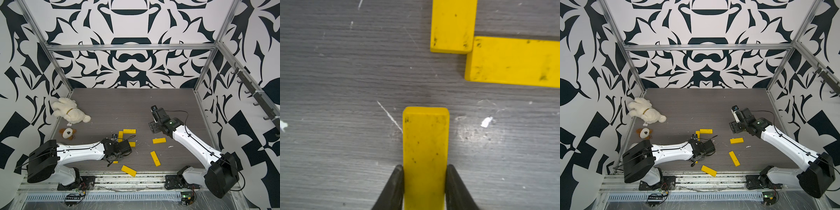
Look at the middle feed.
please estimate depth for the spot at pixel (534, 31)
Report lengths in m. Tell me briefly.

Estimated at 0.094 m.

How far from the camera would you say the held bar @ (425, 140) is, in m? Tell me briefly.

The camera is 0.078 m from the held bar @ (425, 140).

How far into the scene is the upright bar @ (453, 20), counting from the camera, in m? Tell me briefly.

Estimated at 0.082 m.

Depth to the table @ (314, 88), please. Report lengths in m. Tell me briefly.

Looks like 0.112 m.

